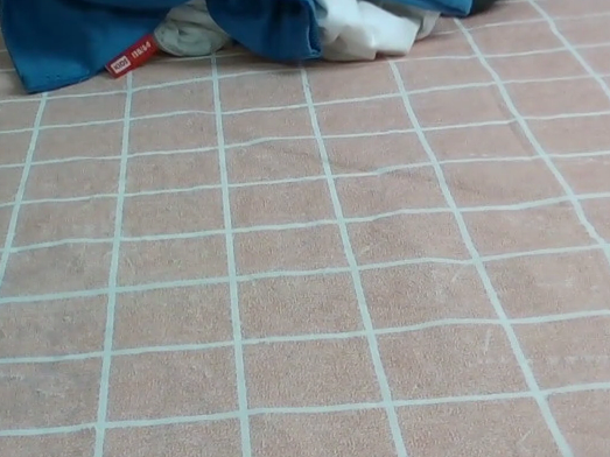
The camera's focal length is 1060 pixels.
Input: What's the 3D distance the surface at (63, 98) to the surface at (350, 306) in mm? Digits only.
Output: 249
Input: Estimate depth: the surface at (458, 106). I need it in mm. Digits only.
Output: 547
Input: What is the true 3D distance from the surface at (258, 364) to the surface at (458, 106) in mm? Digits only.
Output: 222
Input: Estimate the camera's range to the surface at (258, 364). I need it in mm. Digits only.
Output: 376
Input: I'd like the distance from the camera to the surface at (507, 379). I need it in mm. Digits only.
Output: 367
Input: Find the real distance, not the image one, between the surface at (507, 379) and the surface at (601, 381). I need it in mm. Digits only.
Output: 30
